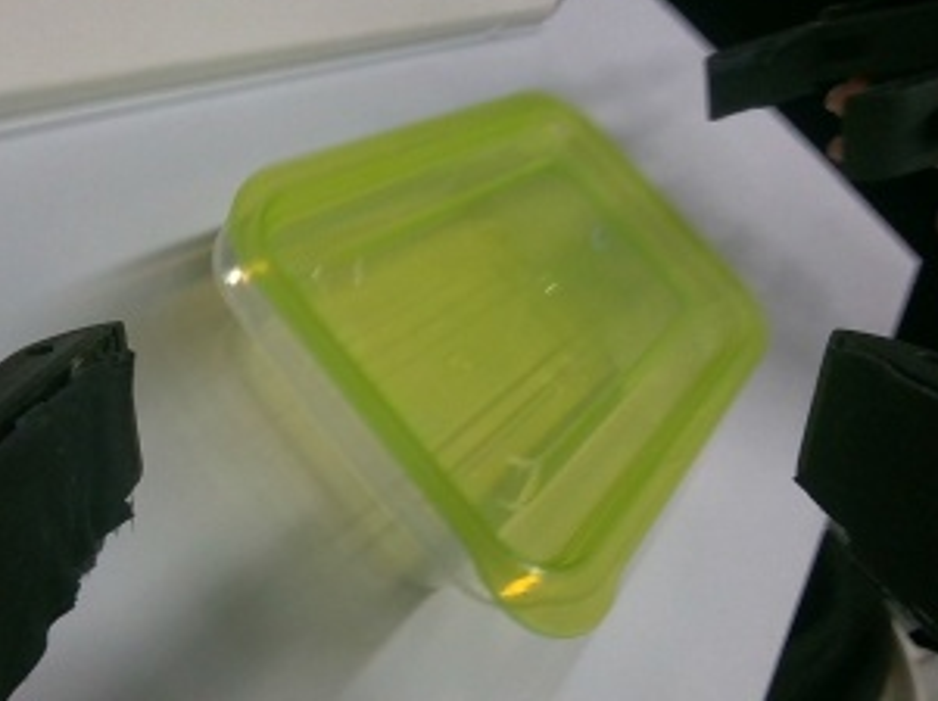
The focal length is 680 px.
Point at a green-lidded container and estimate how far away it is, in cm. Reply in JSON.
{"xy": [493, 341], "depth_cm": 22.3}
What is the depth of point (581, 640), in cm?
17.8
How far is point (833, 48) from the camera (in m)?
0.24
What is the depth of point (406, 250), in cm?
22.6
